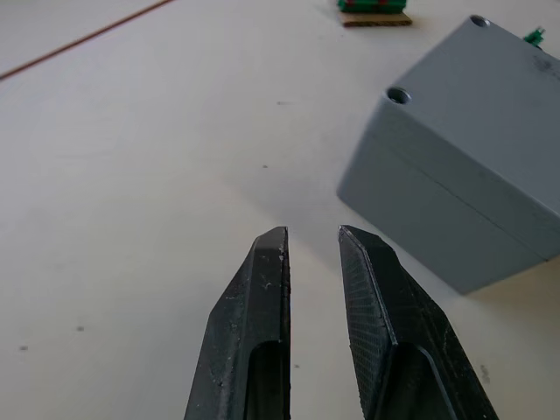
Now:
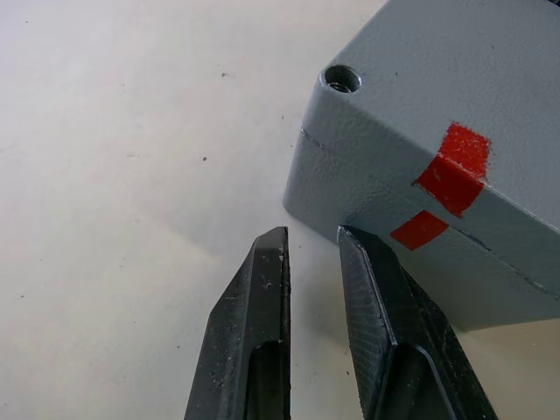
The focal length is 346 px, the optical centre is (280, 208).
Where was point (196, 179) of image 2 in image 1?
[259, 182]
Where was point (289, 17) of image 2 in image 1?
[332, 60]
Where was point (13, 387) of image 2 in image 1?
[125, 322]
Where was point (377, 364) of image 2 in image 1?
on the gripper
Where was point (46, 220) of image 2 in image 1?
[146, 205]
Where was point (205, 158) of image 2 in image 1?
[266, 167]
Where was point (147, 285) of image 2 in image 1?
[222, 258]
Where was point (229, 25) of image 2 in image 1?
[284, 64]
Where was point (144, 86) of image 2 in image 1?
[219, 108]
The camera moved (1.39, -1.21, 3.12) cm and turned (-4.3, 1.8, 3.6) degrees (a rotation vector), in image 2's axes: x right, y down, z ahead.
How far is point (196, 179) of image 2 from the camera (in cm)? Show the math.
Same point in image 1: (259, 182)
Lens distortion: small
With the camera's turn undone = (259, 182) rotated by (4.3, -1.8, -3.6) degrees = (245, 157)
Parallax in x = 245 - 196 = 49 px
Pixels from centre = 245 - 280 = -35 px
Depth = (focal length · move right - pixels from centre · move ahead) / parallax = (346 · 1.39 - (-35) · 3.12) / 49 = (480.94 - (-109.2)) / 49 = 590.14 / 49 = 12.0 cm
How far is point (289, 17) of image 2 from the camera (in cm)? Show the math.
Same point in image 1: (332, 60)
Lens distortion: small
With the camera's turn undone = (332, 60) rotated by (4.3, -1.8, -3.6) degrees = (312, 26)
Parallax in x = 312 - 289 = 23 px
Pixels from centre = 312 - 280 = 32 px
Depth = (focal length · move right - pixels from centre · move ahead) / parallax = (346 · 1.39 - 32 · 3.12) / 23 = (480.94 - 99.84) / 23 = 381.1 / 23 = 16.6 cm
